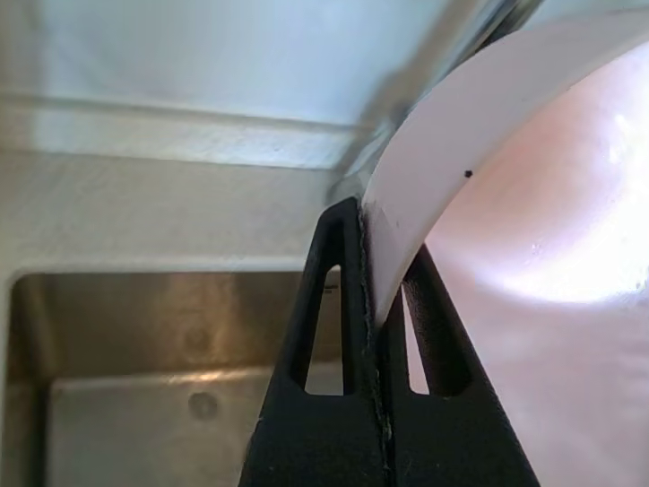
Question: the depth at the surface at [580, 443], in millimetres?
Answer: About 176 millimetres.

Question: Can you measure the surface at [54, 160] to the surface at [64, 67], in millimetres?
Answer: About 70 millimetres.

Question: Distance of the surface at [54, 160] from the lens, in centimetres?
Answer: About 41.5 centimetres.

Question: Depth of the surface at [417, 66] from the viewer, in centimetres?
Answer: About 46.4 centimetres.

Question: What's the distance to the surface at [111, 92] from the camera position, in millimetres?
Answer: About 408 millimetres.

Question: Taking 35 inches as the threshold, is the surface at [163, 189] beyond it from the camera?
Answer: No.

